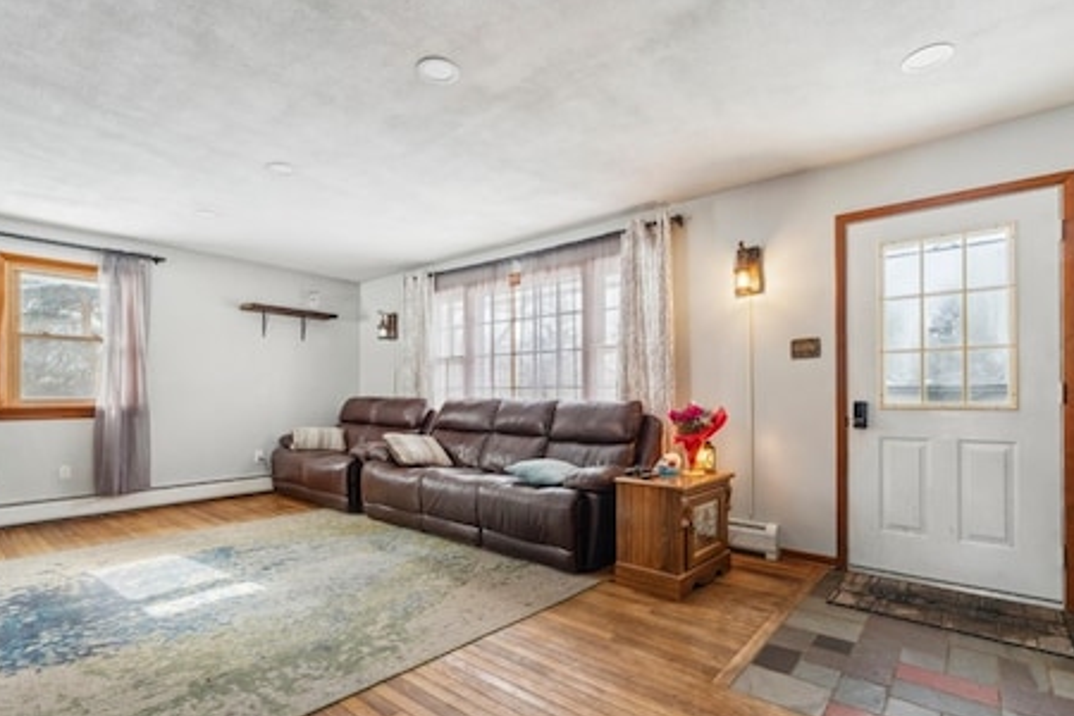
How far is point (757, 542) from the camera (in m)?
3.524
